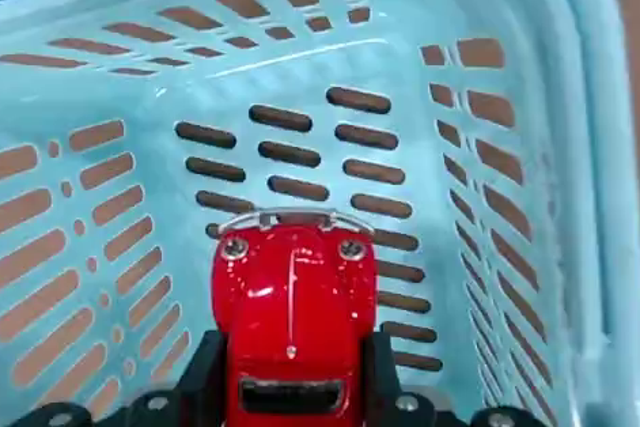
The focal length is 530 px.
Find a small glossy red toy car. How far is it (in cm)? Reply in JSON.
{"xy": [292, 271], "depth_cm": 13.6}
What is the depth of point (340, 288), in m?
0.138
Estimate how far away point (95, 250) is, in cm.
25.8
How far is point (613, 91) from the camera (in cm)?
12.6
